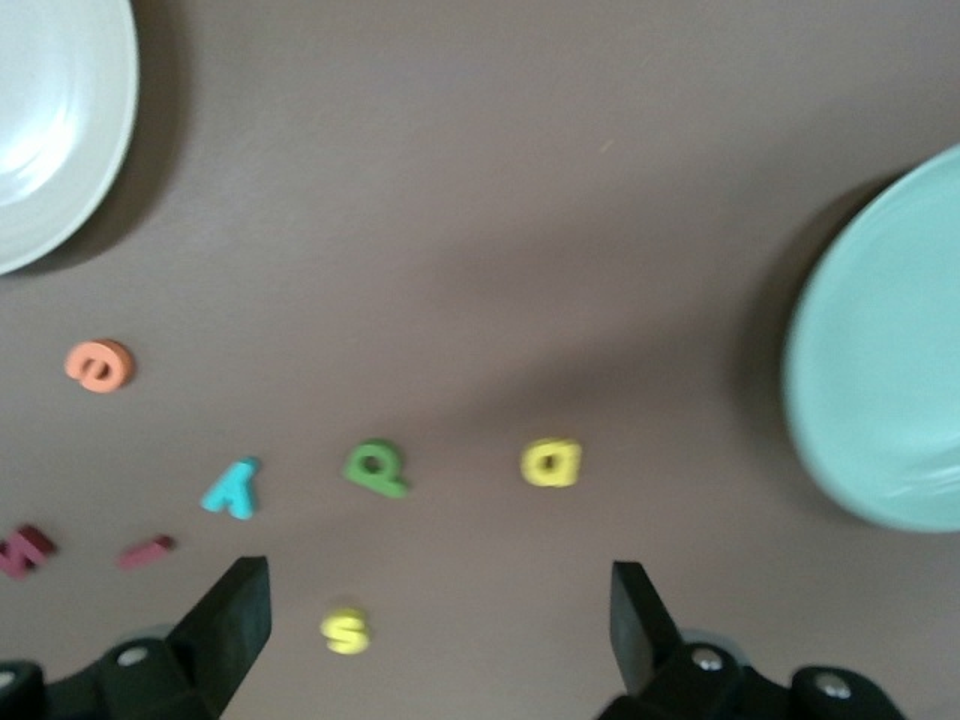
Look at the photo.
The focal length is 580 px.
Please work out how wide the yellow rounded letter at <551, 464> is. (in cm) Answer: 3.1
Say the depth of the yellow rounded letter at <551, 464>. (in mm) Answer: 310
